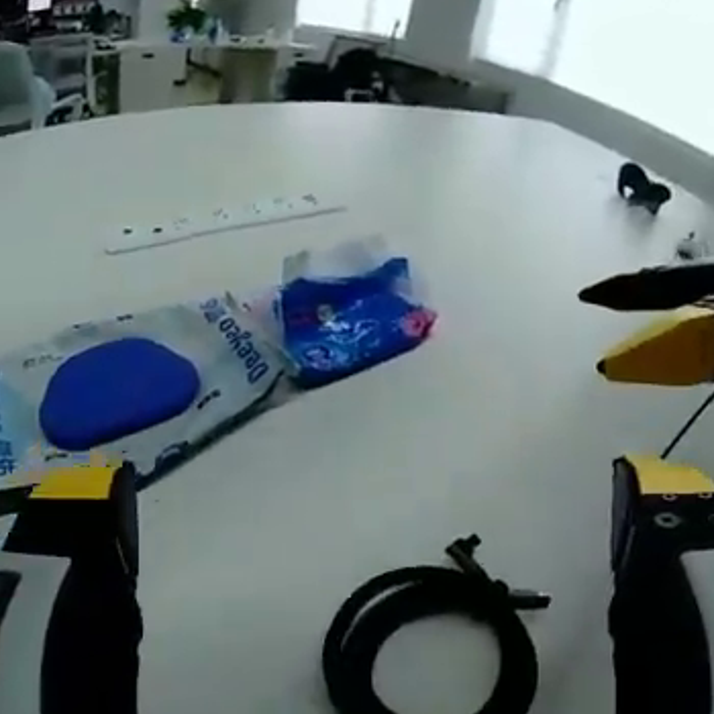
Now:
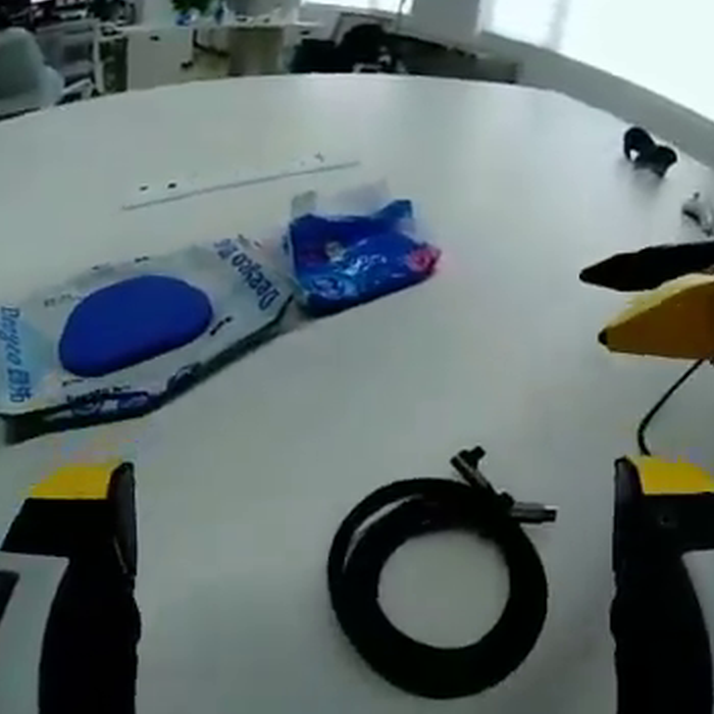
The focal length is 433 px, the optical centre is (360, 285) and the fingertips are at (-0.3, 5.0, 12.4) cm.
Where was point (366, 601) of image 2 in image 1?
[360, 682]
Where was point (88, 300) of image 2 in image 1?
[70, 363]
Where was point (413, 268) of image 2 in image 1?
[407, 333]
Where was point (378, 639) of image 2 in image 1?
out of view
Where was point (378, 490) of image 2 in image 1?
[376, 577]
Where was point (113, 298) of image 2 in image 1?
[96, 363]
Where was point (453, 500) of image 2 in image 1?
[448, 587]
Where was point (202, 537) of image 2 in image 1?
[197, 621]
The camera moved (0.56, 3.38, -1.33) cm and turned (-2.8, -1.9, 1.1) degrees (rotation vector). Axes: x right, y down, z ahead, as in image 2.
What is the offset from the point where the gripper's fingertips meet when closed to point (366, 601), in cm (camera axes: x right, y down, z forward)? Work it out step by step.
Same point in image 1: (360, 682)
Lens distortion: too large to triangulate
Depth ≈ 15.1 cm
Right of the camera ≈ 0.2 cm
Down from the camera ≈ 13.7 cm
From the fingertips = (right, down, depth) − fingertips = (0.2, 13.7, 15.1) − (-0.3, 5.0, 12.4) = (0.5, 8.7, 2.7) cm
Would closing now pinch that exact spot? no
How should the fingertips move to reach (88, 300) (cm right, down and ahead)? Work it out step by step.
Same point in image 1: (70, 363)
Lens distortion: too large to triangulate
Depth ≈ 26.0 cm
Right of the camera ≈ -19.1 cm
Down from the camera ≈ 1.1 cm
From the fingertips = (right, down, depth) − fingertips = (-19.1, 1.1, 26.0) − (-0.3, 5.0, 12.4) = (-18.8, -3.9, 13.6) cm
Would closing now pinch that exact spot? no
